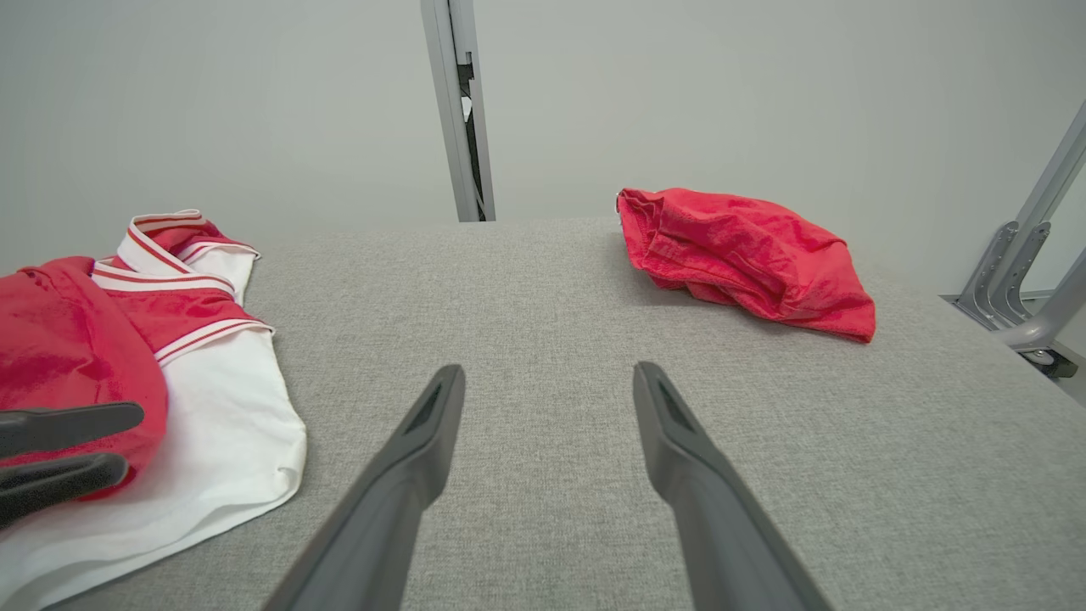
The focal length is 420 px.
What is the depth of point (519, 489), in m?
0.180
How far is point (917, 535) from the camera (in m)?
0.160
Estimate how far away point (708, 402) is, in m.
0.216
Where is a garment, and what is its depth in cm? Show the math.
Position in the image: (722, 244)
Edges: (621, 218), (862, 287)
Size in pixels = √((862 − 621)² + (287 − 218)²) = 251 px
Real size ≈ 15.8 cm
Distance = focal length × real size ÷ size in pixels = 420 × 15.8 ÷ 251 = 26.4 cm
